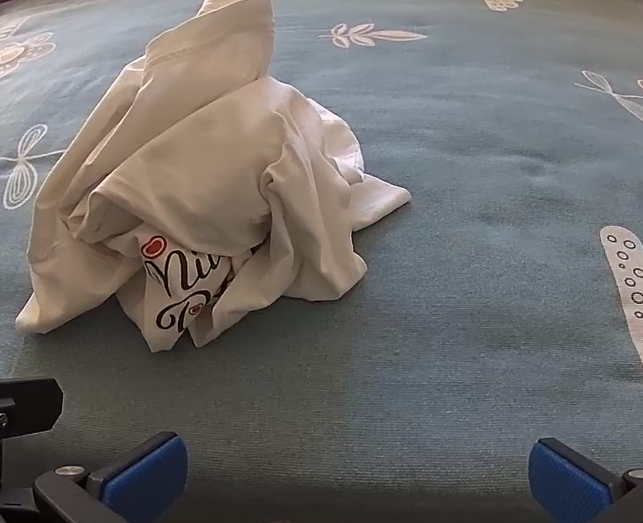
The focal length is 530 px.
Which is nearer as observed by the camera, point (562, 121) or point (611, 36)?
point (562, 121)

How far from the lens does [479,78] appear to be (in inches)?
19.99

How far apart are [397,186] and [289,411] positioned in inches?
7.43

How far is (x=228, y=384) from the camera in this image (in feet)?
0.872

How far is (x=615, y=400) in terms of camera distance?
24.6 centimetres

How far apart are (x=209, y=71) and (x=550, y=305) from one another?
23.5cm

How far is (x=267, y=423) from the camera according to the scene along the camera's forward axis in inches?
9.82

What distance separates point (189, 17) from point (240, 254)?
550 millimetres

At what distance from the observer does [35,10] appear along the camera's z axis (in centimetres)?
87.5

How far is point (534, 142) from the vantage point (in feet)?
1.366

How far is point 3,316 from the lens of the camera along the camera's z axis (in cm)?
31.1

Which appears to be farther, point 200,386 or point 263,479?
point 200,386

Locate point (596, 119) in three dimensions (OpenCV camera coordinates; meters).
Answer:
(0.261, -0.143, 0.452)

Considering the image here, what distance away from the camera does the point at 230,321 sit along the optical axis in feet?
0.896

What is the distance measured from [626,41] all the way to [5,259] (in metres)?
0.798

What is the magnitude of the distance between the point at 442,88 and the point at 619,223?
0.736 ft

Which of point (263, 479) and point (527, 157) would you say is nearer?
point (263, 479)

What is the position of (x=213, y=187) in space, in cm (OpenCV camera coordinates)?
(-5.3, -3.6, 25.4)

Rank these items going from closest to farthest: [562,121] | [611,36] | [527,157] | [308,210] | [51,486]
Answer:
[51,486]
[308,210]
[527,157]
[562,121]
[611,36]

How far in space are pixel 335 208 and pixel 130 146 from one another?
11.5 centimetres

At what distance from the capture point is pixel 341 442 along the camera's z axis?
0.791 ft

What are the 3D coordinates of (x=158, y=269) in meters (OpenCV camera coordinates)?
(-0.081, 0.003, 0.257)

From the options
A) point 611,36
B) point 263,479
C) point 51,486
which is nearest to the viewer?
point 51,486
